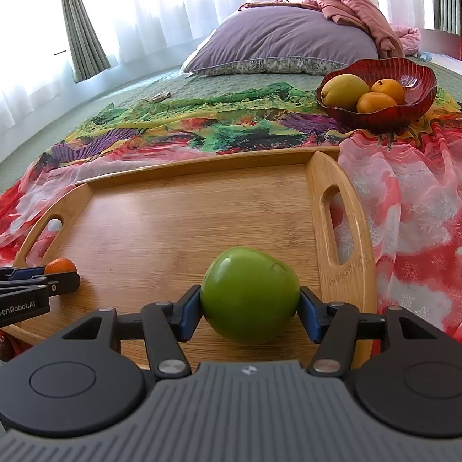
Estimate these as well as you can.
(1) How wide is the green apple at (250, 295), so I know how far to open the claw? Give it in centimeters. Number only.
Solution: 4.6
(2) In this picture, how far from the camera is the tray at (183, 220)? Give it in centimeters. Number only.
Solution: 26.0
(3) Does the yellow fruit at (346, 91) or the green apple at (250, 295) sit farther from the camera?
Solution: yellow fruit
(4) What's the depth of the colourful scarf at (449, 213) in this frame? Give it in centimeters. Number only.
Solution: 20.1
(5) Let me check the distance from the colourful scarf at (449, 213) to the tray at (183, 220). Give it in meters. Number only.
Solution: 0.264
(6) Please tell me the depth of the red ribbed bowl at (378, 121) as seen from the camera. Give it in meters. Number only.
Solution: 0.326
